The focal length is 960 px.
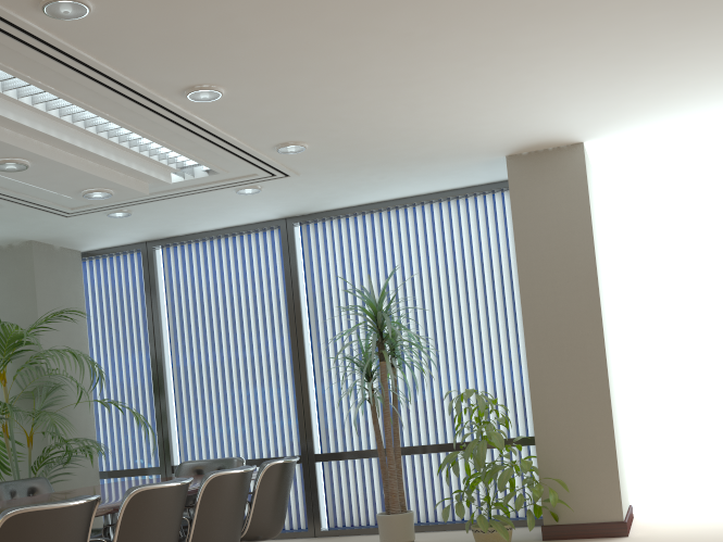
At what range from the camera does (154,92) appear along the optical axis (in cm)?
557

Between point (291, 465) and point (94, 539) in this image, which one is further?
point (291, 465)

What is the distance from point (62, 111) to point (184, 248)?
3.93 metres

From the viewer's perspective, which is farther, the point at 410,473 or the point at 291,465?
the point at 410,473

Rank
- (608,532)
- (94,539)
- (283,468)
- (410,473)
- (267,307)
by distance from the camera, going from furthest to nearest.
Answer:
(267,307) → (410,473) → (608,532) → (283,468) → (94,539)

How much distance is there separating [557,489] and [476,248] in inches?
94.2

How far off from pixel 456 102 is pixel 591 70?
862 millimetres

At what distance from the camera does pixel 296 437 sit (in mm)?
9029

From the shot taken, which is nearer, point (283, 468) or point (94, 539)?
point (94, 539)

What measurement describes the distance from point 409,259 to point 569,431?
7.85 ft

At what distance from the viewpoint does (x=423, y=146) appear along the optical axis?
7237 millimetres

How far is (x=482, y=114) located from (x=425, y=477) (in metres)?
3.56

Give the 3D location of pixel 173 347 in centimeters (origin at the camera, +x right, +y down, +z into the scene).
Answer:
(-189, 76, 954)

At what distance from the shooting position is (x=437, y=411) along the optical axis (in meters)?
8.67

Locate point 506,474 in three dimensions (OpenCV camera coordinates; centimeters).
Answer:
(108, 152, 708)

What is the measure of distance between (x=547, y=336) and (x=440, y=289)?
1552mm

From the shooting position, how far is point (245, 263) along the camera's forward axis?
31.0 feet

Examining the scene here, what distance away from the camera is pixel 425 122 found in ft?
21.8

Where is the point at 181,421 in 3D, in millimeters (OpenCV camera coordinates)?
(-1797, 1501, 9408)

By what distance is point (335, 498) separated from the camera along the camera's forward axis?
8.88m

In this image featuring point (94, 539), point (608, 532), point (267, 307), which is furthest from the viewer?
point (267, 307)

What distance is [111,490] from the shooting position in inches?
253

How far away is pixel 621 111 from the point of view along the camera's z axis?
6877mm
